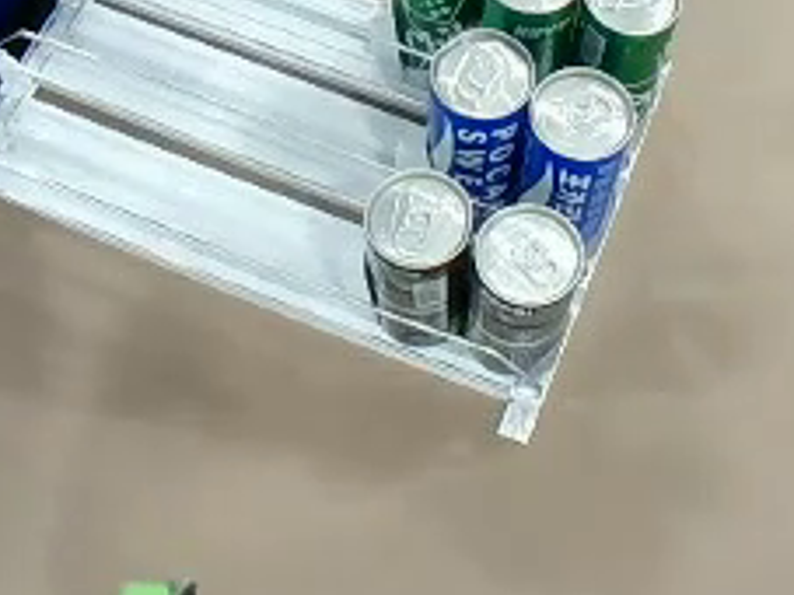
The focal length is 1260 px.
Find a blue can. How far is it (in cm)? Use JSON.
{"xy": [480, 71], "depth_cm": 61.0}
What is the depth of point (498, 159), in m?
0.638
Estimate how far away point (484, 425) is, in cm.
67.8
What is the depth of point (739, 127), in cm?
77.6
